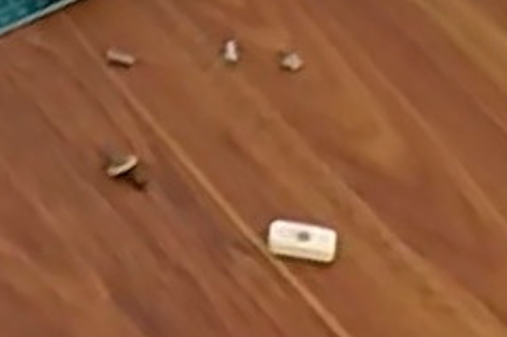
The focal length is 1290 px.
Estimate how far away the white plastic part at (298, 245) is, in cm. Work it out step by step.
Edge pixels: (266, 236), (338, 247)
True size: about 2.8 cm
Size in pixels = sqrt((338 - 266)^2 + (247 - 236)^2) = 73 px
Distance from the camera = focal length * true size / size in pixels = 1290 * 2.8 / 73 = 49.5 cm
